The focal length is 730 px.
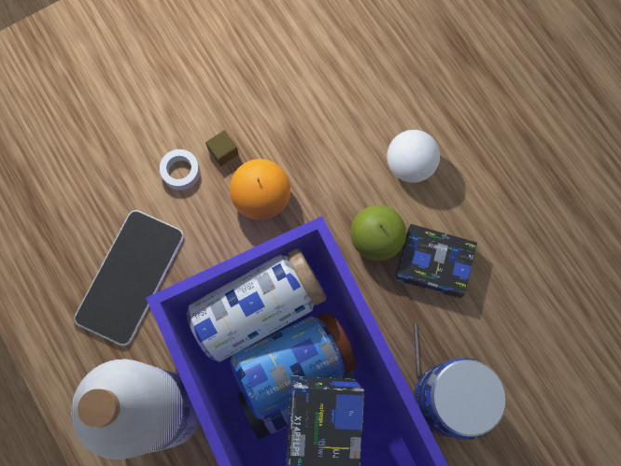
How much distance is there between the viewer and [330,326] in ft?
2.58

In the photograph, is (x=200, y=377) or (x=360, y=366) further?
(x=360, y=366)

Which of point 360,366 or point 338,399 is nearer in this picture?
point 338,399

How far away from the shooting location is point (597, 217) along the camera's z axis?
0.95 m

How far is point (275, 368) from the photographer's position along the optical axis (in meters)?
0.76

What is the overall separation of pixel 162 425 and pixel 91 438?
2.44 inches

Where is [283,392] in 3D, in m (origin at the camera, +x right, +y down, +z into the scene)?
(-0.028, 0.166, 0.762)

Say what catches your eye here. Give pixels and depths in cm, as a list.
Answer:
- bottle (132, 410): 61.7 cm
- phone (129, 277): 91.6 cm
- cube (222, 148): 93.5 cm

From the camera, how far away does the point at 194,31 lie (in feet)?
3.30

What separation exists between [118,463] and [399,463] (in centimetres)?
33.3

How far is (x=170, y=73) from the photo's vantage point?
991mm

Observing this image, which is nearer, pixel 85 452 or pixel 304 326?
pixel 304 326

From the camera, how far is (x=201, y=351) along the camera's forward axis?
0.90m

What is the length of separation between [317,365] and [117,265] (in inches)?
12.08

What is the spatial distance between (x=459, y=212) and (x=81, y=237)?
1.596 ft

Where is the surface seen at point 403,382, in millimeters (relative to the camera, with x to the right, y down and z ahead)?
(93, 149, 729)

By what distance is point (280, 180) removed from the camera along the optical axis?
0.89 meters

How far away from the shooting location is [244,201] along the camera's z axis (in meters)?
0.89
